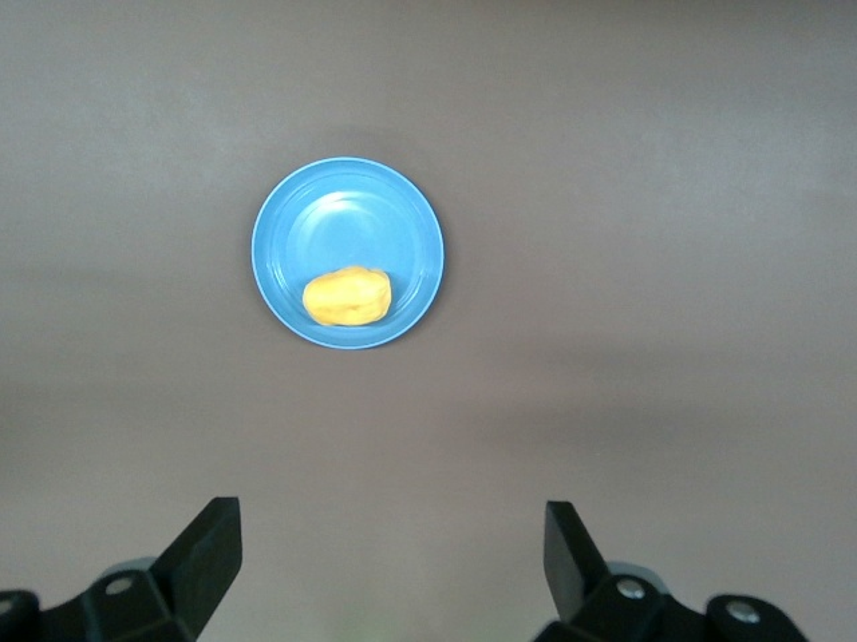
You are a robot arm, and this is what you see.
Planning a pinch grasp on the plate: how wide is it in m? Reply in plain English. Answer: For the plate, the width is 0.199 meters.
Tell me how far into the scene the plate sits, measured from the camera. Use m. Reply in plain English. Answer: The plate sits 0.546 meters from the camera.
